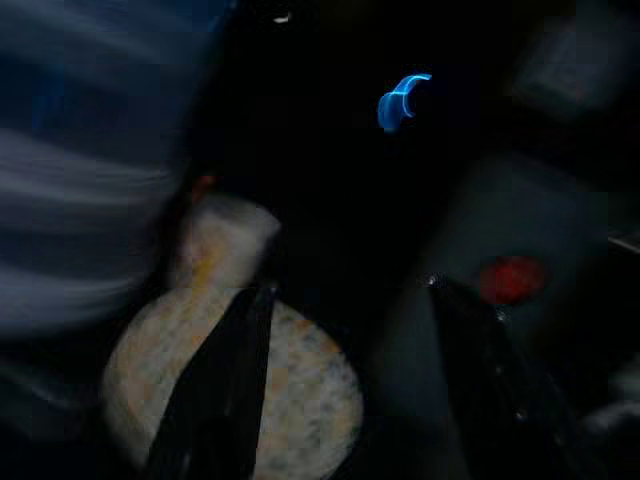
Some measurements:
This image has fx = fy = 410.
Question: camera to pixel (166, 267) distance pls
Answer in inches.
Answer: 14.6 in

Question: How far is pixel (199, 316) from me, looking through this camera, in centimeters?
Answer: 29.9 cm

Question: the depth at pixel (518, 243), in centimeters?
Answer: 31.7 cm

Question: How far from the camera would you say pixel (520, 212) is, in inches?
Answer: 12.3 in

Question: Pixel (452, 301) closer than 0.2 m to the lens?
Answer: yes

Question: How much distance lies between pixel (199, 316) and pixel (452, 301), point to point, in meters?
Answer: 0.243 m

